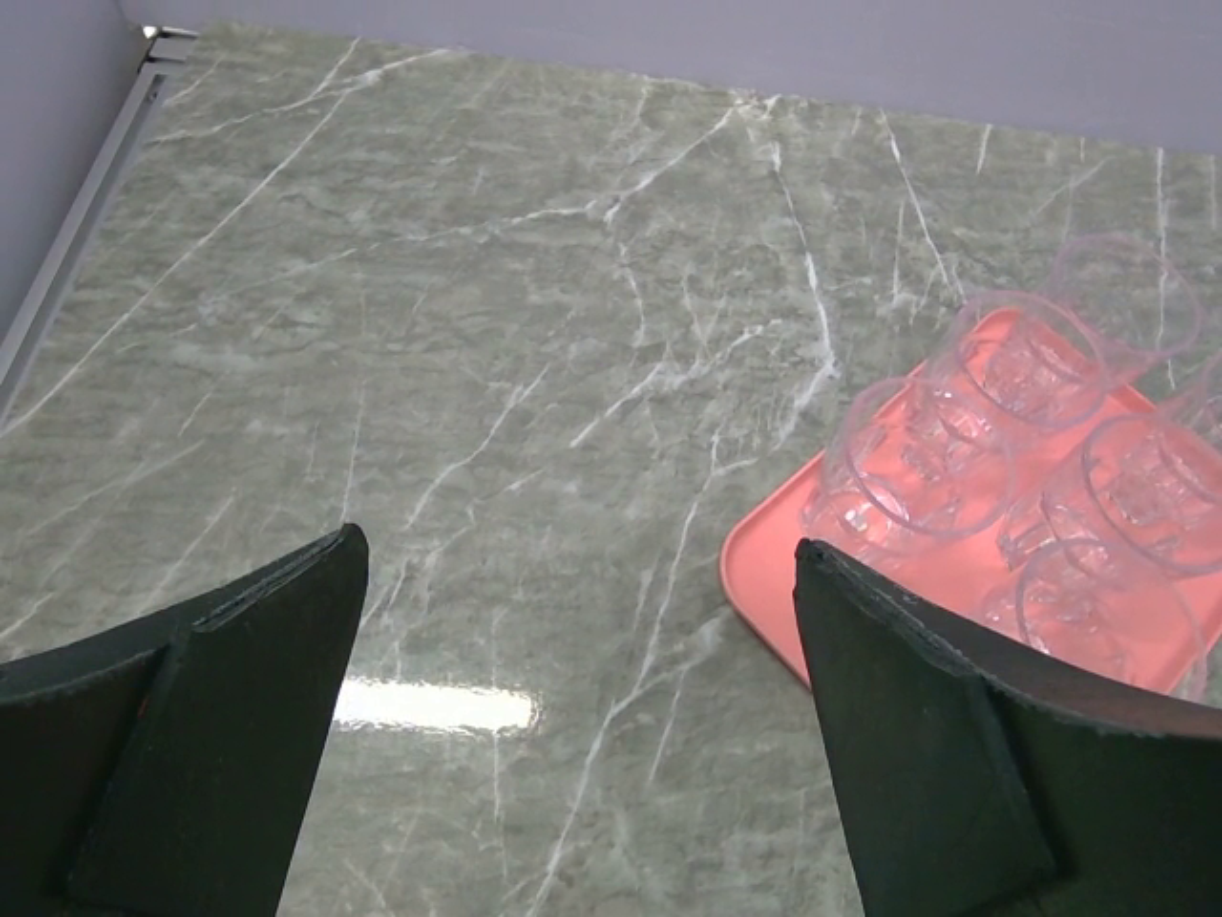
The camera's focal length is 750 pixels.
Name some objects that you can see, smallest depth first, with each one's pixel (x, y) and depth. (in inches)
1. pink tray: [757, 558], 16.2 in
2. clear drinking glass: [1095, 606], 16.5 in
3. clear drinking glass: [911, 467], 17.6 in
4. clear drinking glass: [1150, 484], 18.1 in
5. clear drinking glass: [1037, 371], 19.2 in
6. clear drinking glass: [1142, 314], 20.9 in

